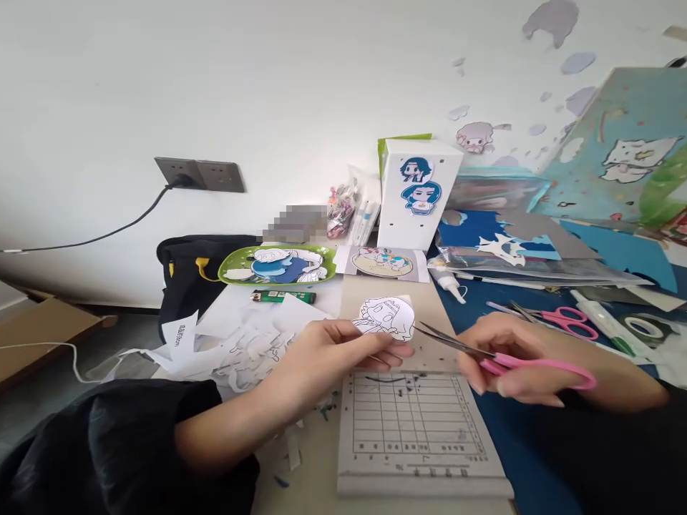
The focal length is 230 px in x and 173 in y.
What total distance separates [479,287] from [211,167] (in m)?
0.624

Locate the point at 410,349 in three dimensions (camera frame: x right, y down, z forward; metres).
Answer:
(0.057, 0.103, 0.190)

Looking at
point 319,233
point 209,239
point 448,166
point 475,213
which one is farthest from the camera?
point 209,239

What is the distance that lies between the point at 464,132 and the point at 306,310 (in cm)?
50.4

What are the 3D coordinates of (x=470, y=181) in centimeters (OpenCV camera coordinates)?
(23.9, -19.1, 40.9)

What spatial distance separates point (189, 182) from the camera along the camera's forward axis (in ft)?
1.754

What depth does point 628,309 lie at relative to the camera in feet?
0.996

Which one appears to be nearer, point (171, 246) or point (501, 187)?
point (501, 187)

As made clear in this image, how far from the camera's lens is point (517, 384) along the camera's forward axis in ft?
0.408

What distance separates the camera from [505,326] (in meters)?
0.167

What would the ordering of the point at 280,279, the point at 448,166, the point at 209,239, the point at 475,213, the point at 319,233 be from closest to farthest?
the point at 448,166
the point at 280,279
the point at 475,213
the point at 319,233
the point at 209,239

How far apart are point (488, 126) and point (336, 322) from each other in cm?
52.1

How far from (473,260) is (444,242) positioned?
52 mm

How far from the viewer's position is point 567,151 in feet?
1.346

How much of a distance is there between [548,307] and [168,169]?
0.799 metres

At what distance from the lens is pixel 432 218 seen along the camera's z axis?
0.348 m

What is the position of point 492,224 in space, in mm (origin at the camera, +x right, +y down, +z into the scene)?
(247, -72, 361)

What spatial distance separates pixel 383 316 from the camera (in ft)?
0.657

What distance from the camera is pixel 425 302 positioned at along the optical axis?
0.970 feet

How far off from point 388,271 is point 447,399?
0.199m

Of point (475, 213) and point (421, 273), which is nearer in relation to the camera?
point (421, 273)

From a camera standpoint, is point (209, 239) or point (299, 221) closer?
point (299, 221)

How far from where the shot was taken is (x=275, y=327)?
27.5 cm
